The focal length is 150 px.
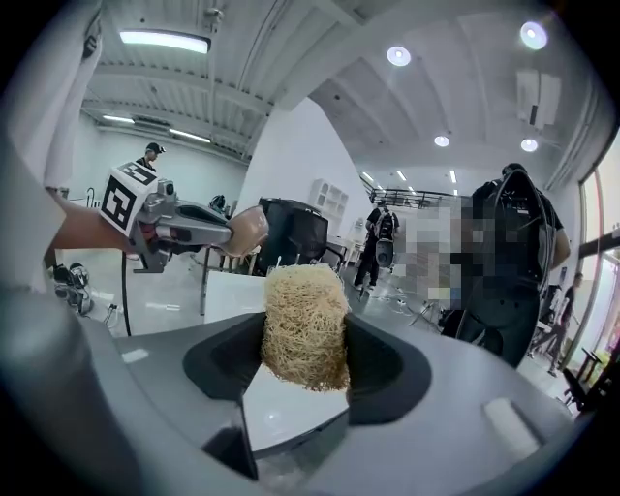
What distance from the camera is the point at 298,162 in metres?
2.85

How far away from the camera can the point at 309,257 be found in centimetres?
170.1

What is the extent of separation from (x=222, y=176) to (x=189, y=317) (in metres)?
4.40

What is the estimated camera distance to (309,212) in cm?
175.1

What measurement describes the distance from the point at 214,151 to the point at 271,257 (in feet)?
14.34

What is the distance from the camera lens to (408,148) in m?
5.00

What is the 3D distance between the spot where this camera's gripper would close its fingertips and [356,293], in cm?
254.8

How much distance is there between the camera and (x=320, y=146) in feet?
9.86

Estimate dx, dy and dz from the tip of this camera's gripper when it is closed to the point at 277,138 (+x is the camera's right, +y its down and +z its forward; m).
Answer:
(-0.410, -1.565, 1.742)

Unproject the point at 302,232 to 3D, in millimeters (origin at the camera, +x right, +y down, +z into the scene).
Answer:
(-42, -106, 1655)

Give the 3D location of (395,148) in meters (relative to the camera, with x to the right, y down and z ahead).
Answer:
(4.130, -4.331, 5.493)

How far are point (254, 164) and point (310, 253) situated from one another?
56.58 inches

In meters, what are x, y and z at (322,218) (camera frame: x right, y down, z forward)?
(0.198, -0.301, 1.823)

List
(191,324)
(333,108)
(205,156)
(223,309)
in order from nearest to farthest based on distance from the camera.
(223,309) → (191,324) → (205,156) → (333,108)

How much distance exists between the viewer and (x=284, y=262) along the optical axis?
1.53 m

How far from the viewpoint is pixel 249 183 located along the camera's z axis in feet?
6.14

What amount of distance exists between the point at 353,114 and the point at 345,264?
5810mm

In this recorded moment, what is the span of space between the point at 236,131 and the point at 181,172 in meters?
2.14

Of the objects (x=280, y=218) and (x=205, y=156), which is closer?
(x=280, y=218)

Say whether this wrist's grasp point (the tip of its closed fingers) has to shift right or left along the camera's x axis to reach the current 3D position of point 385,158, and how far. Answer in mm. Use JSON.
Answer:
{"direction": "right", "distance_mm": 3981}

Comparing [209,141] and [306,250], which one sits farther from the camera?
[209,141]

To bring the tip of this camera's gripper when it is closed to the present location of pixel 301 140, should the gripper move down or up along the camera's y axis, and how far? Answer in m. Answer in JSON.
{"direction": "up", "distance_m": 2.170}

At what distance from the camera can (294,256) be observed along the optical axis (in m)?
1.48

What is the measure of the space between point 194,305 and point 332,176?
3.72 meters

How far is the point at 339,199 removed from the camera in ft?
11.68

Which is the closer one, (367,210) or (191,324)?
(191,324)

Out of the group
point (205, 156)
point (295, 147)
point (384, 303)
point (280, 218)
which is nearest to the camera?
point (280, 218)
